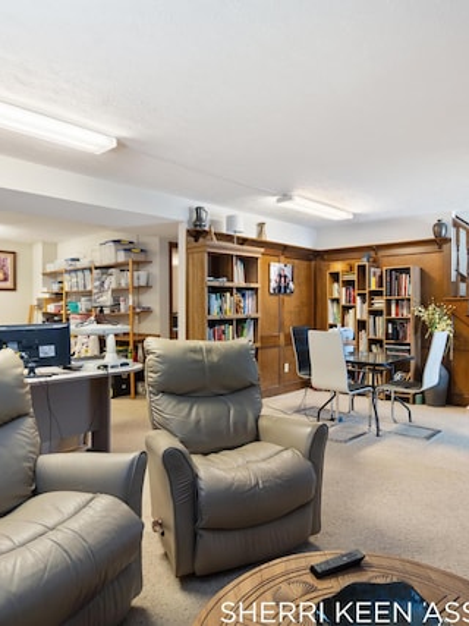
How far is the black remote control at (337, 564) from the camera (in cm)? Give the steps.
Edges: (311, 572), (364, 554)
Physical size across the line of sight ≈ 17.2 cm
Size in pixels = √((364 - 311)² + (572 - 554)²) = 56 px
Focal length ≈ 460 px
Depth = focal length × physical size / size in pixels = 460 × 17.2 / 56 = 141.3 cm
